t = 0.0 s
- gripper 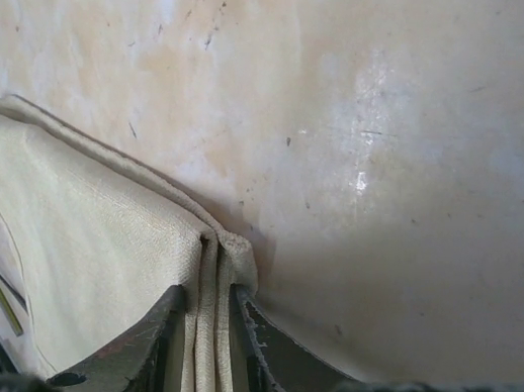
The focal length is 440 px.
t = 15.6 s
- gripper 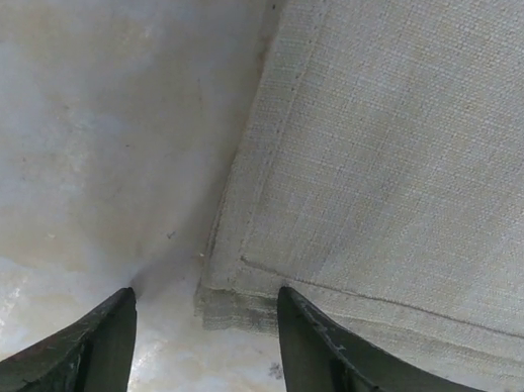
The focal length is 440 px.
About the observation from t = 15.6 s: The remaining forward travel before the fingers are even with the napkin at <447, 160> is 22 millimeters.
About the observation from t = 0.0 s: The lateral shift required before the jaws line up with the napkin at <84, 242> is 68 millimeters to the left.
